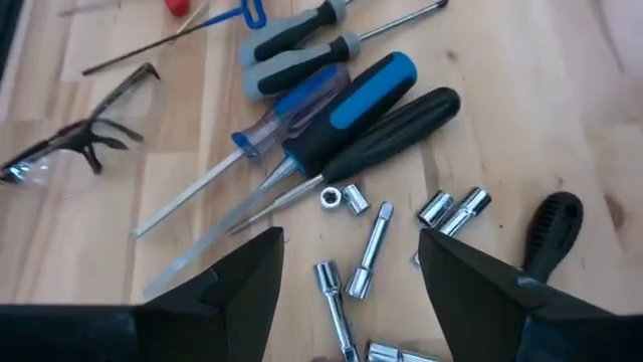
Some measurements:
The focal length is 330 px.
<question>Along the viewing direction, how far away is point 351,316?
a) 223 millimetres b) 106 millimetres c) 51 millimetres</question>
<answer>a)</answer>
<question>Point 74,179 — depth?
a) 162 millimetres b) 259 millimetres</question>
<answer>b)</answer>
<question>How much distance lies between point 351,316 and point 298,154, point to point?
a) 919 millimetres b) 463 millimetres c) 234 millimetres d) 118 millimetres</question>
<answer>d)</answer>
